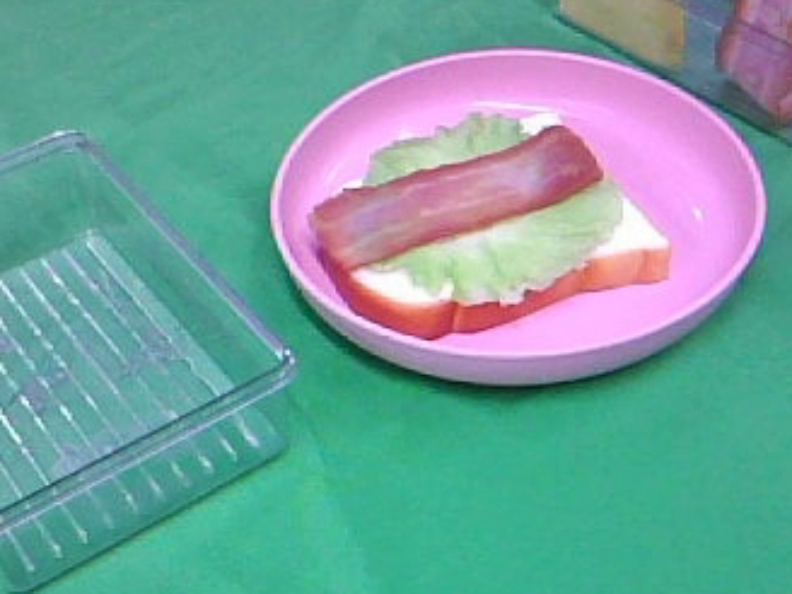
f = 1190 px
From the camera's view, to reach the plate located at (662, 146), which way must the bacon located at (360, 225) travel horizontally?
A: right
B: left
A

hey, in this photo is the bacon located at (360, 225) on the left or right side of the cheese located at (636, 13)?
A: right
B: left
B

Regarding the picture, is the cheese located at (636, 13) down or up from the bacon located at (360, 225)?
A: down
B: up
B

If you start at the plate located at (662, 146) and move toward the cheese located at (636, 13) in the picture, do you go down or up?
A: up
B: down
A

